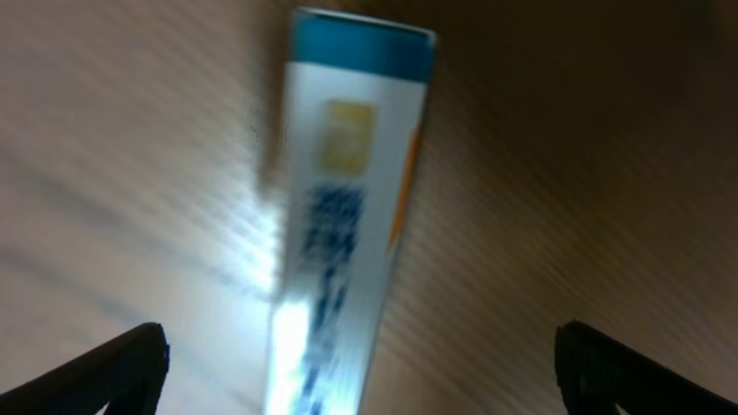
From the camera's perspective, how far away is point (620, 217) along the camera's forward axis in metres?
0.149

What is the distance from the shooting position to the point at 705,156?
0.459 feet

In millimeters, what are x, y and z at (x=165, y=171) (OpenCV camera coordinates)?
(-76, -14, 138)

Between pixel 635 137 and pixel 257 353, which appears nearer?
pixel 635 137

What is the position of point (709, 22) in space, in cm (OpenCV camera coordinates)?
(11.2, -6.1, 12.3)

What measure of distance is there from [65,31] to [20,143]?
0.149ft

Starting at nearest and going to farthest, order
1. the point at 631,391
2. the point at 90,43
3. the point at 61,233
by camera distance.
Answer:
1. the point at 631,391
2. the point at 90,43
3. the point at 61,233

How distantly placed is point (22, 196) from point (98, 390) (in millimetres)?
117

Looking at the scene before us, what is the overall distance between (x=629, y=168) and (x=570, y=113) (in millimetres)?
34

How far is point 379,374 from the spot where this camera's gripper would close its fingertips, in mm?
95

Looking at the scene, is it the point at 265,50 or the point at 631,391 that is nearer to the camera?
the point at 631,391

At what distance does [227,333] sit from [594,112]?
174 millimetres

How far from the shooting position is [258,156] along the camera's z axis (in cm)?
13.6

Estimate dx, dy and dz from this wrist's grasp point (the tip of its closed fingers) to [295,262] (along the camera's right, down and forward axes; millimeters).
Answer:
(-12, -24, -30)

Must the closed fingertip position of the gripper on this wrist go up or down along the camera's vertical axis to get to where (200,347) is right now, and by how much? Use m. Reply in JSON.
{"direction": "down", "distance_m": 0.030}

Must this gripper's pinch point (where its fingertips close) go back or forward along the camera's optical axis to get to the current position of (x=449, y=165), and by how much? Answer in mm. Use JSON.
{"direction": "forward", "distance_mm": 44}

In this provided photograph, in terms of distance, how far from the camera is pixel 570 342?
8.2 cm

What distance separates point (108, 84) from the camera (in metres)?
0.126

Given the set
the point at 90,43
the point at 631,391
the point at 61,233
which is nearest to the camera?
the point at 631,391

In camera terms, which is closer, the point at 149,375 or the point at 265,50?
the point at 149,375

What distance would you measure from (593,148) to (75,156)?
190mm

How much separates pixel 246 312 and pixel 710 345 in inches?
8.54

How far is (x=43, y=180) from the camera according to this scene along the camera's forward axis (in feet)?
0.454

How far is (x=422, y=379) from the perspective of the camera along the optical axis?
0.180 m

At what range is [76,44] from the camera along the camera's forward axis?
4.76 inches

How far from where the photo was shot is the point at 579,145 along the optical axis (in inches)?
5.41

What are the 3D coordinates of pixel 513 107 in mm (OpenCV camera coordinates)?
(50, -35, 132)
